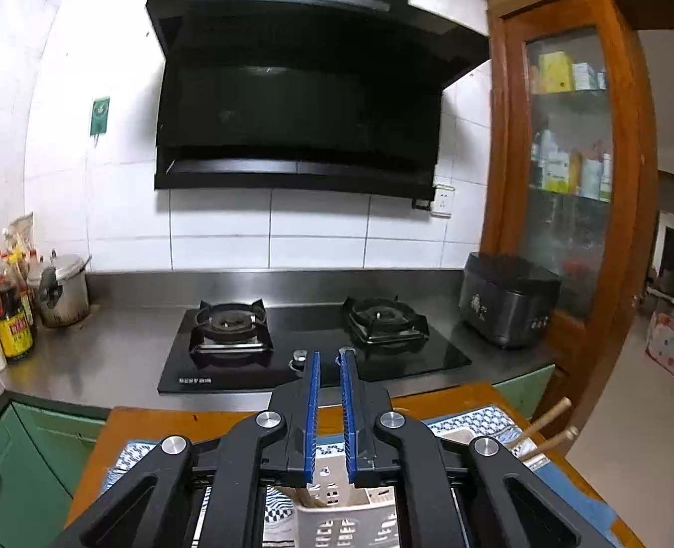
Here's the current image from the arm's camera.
**Depth to the rice cooker at (506, 306), please. In metres, please. Format: JSON**
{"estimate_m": 0.755}

**Depth to the holder at (347, 527), please. In metres, please. Format: JSON**
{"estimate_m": 0.205}

**Depth to the wooden cabinet at (571, 159), please. In metres, please. Format: JSON**
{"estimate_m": 0.773}

**Depth to pixel (310, 188), please. In metres, please. Format: JSON**
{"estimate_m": 0.892}

